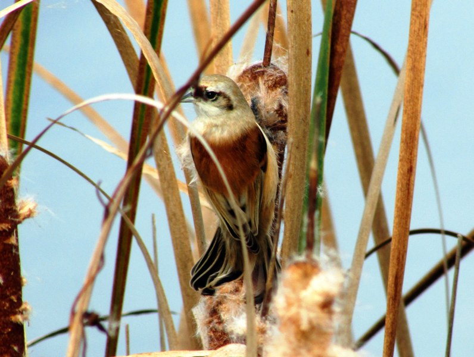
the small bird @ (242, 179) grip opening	0.035 m
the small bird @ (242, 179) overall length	0.108 m
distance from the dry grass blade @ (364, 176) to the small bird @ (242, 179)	0.089 m
